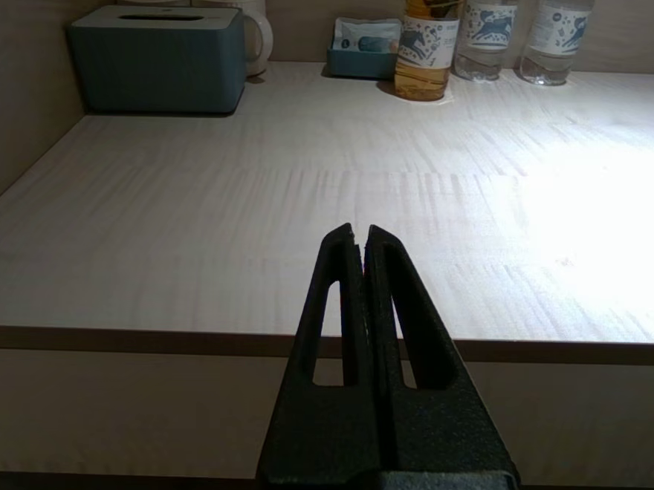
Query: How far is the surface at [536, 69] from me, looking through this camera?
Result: roughly 23.5 inches
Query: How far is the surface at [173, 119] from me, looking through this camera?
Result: roughly 18.6 inches
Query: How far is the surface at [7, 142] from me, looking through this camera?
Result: roughly 14.4 inches
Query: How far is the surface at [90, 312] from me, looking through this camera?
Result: roughly 10.5 inches
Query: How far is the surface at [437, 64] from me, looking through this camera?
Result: roughly 20.3 inches
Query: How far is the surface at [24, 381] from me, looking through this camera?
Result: roughly 10.9 inches
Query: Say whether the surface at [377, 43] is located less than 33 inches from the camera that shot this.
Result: yep
